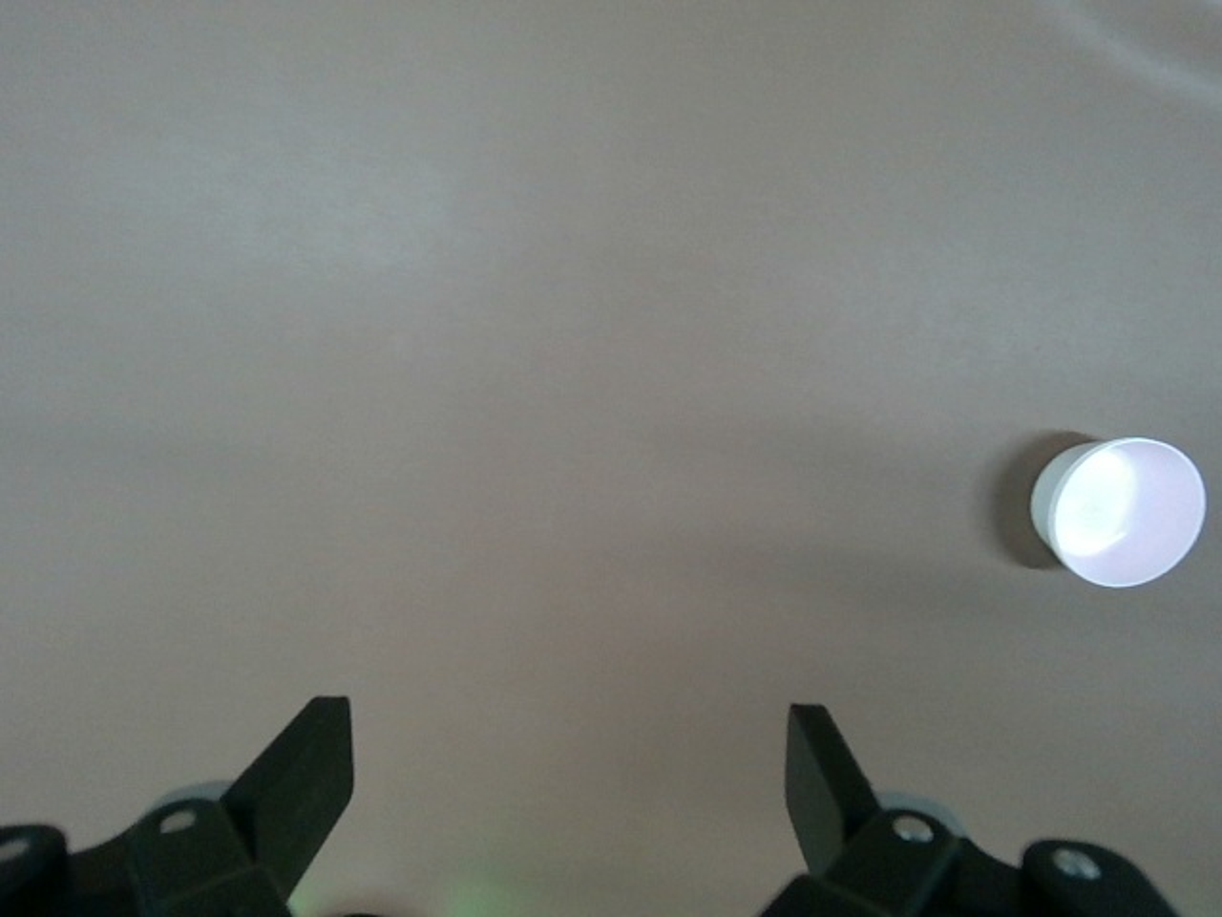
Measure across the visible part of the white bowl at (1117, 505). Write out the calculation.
Physical size: about 11.5 cm
Opposite edges: (1109, 442), (1131, 586)
Apparent size = sqrt((1131 - 1109)^2 + (586 - 442)^2) = 146 px
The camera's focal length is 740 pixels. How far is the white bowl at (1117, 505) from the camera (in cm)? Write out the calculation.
Distance from the camera = focal length * physical size / apparent size = 740 * 11.5 / 146 = 58.3 cm
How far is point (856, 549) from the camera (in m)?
0.623
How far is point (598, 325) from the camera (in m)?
0.583
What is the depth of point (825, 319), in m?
0.589
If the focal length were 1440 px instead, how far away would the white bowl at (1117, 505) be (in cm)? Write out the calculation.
Distance from the camera = focal length * physical size / apparent size = 1440 * 11.5 / 146 = 113.4 cm
